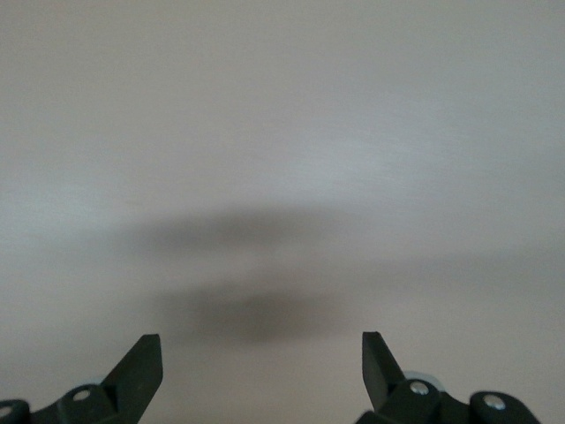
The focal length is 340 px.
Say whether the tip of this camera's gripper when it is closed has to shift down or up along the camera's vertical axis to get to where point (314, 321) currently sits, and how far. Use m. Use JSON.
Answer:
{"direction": "down", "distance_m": 0.031}

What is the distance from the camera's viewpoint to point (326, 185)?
28.0 centimetres

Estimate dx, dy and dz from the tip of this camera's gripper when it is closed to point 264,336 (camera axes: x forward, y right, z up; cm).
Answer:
(12.5, -0.6, -4.5)

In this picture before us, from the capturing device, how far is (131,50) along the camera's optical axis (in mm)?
286

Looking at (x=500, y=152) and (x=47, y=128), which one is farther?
(x=47, y=128)

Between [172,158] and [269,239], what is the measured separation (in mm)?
107

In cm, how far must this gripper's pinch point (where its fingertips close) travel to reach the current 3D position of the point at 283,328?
12.9

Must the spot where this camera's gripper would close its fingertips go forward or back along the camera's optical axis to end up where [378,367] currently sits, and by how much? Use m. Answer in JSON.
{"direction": "back", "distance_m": 0.043}

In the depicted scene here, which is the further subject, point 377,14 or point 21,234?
point 21,234

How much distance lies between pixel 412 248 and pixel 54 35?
13.85 inches

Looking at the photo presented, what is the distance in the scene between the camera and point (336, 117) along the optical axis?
0.28 m

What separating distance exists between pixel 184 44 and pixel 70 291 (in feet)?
0.77

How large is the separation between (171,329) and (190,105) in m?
0.19

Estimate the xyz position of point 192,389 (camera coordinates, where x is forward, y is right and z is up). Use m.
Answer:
(0.294, -0.080, -0.153)

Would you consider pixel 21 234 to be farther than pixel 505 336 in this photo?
Yes

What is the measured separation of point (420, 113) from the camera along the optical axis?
0.27 meters

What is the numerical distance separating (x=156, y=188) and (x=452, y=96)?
254 millimetres

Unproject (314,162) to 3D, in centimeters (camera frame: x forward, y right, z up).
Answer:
(28.0, 2.5, 4.1)

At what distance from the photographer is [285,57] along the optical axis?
0.913 ft

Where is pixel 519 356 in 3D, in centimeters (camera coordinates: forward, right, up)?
(27.6, 19.1, -11.7)

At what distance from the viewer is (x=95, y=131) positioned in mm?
290

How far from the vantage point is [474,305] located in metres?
0.28

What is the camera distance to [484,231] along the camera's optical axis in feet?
0.90

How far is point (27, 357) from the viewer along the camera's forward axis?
30.2 cm

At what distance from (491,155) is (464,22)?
0.11 m
